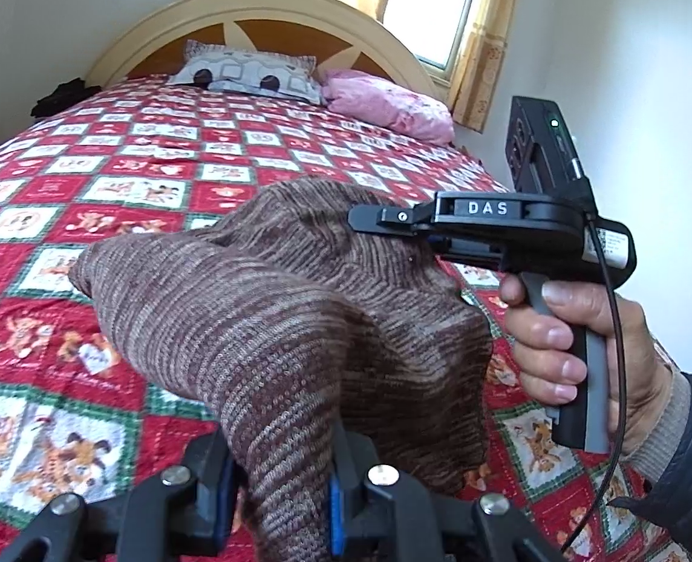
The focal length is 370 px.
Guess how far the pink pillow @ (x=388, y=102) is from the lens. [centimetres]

The depth is 142.2 cm.

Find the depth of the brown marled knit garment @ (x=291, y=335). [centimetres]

About 10.3 cm.

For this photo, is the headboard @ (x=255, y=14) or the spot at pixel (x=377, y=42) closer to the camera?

That would be the headboard @ (x=255, y=14).

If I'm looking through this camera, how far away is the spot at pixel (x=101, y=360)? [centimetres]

Roughly 21.4 cm.

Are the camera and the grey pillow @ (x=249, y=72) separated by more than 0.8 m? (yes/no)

yes

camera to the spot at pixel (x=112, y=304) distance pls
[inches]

Roughly 5.0 in.

